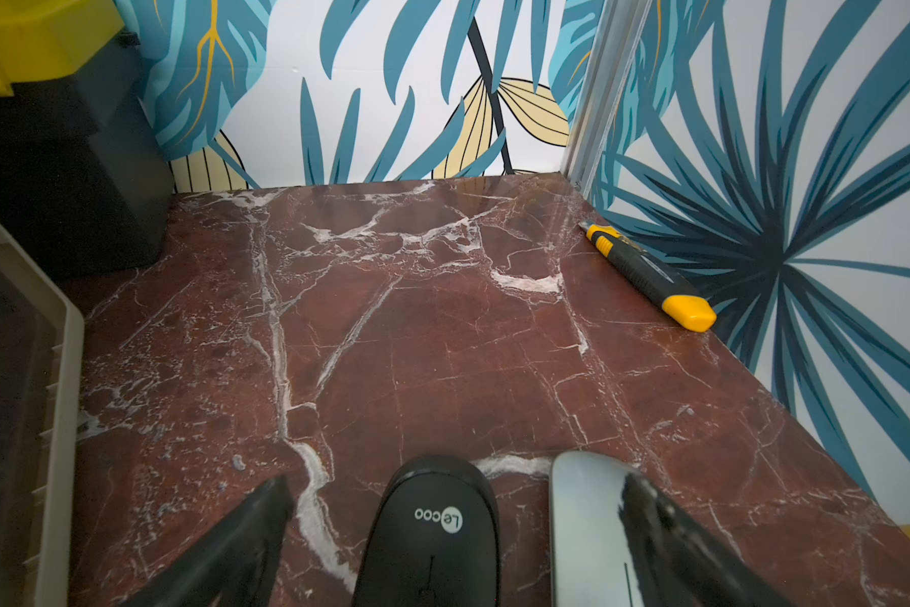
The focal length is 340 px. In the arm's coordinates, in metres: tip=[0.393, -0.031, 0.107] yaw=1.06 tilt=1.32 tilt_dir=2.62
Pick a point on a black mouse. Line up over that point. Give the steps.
Black mouse: at (429, 561)
Where the gripper would land: (445, 562)
Gap right in the picture ~ -0.007 m
Gap up in the picture ~ 0.000 m
Picture right, in the arm's axes = (cos(yaw), sin(yaw)) = (cos(1.06), sin(1.06)) = (0.489, 0.872)
Picture up, in the arm's axes = (-sin(yaw), cos(yaw)) = (-0.872, 0.489)
Move = gap right * picture right + gap up * picture up = -0.007 * (0.489, 0.872) + 0.000 * (-0.872, 0.489) = (-0.003, -0.006) m
New position = tip + move = (0.393, -0.031) + (-0.003, -0.006) = (0.390, -0.037) m
Length of the move = sqrt((-0.003)**2 + (-0.006)**2) = 0.007 m
Lined up before the move (within 0.02 m)? 0.007 < 0.02, so yes
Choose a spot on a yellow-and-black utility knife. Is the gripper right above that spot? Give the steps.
Yellow-and-black utility knife: at (655, 279)
Where the gripper would land: (445, 562)
Gap right in the picture ~ 0.174 m
Gap up in the picture ~ 0.191 m
Picture right, in the arm's axes = (cos(yaw), sin(yaw)) = (cos(1.06), sin(1.06)) = (0.489, 0.872)
Picture up, in the arm's axes = (-sin(yaw), cos(yaw)) = (-0.872, 0.489)
Move = gap right * picture right + gap up * picture up = 0.174 * (0.489, 0.872) + 0.191 * (-0.872, 0.489) = (-0.081, 0.245) m
New position = tip + move = (0.393, -0.031) + (-0.081, 0.245) = (0.312, 0.214) m
Length of the move = sqrt((-0.081)**2 + 0.245**2) = 0.258 m
Lined up (within 0.02 m)? 0.258 >= 0.02, so no
